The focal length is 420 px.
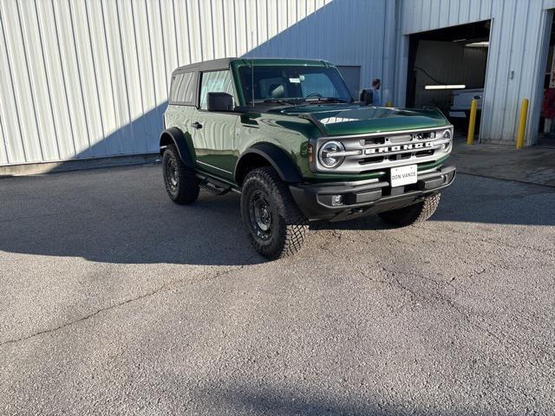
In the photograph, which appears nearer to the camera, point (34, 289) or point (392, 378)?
point (392, 378)

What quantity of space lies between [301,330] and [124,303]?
1467 millimetres

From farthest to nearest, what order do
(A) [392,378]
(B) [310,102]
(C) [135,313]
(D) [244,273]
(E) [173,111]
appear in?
(E) [173,111] > (B) [310,102] > (D) [244,273] > (C) [135,313] > (A) [392,378]

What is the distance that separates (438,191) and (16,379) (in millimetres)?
3683

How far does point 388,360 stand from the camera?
2.51 m

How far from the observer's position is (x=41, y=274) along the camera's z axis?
3.97 meters

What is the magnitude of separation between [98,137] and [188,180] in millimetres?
5254

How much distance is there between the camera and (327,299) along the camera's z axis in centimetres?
328

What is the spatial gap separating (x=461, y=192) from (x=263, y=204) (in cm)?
378

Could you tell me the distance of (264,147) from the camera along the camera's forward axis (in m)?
3.93

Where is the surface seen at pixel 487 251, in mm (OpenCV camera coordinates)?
(2055, 428, 4094)

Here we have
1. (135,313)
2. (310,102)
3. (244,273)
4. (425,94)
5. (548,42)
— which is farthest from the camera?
(425,94)

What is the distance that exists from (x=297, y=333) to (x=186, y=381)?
2.63 ft

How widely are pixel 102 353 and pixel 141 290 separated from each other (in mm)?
894

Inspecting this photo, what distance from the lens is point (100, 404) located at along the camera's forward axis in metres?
2.24

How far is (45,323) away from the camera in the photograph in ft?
10.1

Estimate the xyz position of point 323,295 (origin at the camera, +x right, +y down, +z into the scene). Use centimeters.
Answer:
(36, 70, 335)

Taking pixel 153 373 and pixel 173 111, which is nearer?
pixel 153 373

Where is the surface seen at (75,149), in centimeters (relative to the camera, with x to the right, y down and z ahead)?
(-474, -138, 984)

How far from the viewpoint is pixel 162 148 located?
256 inches

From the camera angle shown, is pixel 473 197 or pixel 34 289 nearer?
pixel 34 289

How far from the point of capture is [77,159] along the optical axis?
992 centimetres

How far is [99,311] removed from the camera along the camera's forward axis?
3234mm
